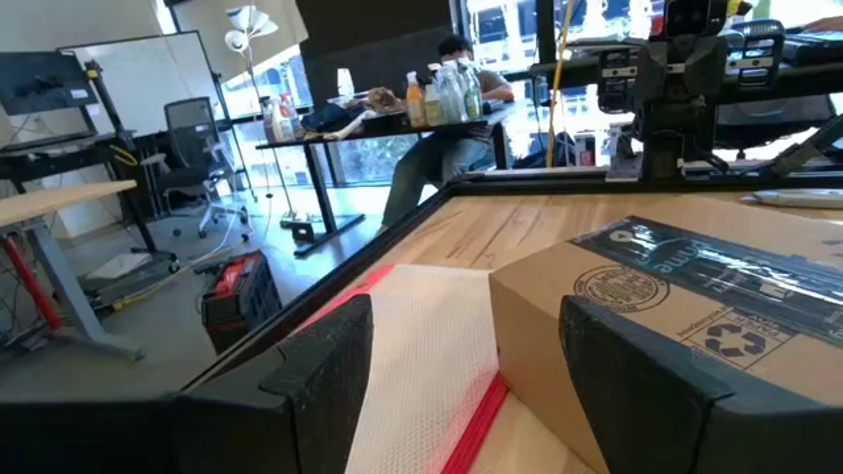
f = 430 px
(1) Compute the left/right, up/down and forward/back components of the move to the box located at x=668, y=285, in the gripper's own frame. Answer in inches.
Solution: right by 5.2, down by 2.2 and forward by 5.1
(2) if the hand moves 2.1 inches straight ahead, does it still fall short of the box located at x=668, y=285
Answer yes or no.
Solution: Yes
